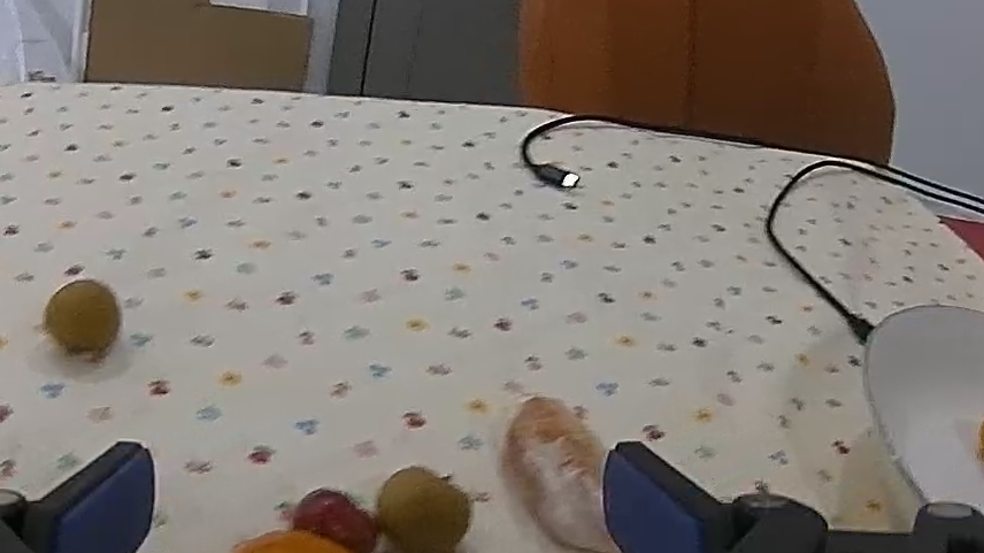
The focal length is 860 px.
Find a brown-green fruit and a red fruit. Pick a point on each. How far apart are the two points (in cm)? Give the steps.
Brown-green fruit: at (421, 509), depth ≈ 23.8 cm
Red fruit: at (331, 515), depth ≈ 22.9 cm
Offset across the image ≈ 2.5 cm
Depth offset = 23.8 - 22.9 = 0.9 cm
Straight-line distance = √(offset across the image² + depth offset²) = √(2.5² + 0.9²) = 2.7 cm
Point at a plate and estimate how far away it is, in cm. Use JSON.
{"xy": [938, 365], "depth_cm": 33.0}
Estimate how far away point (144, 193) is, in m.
0.406
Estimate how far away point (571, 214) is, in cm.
44.9
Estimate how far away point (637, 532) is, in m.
0.125
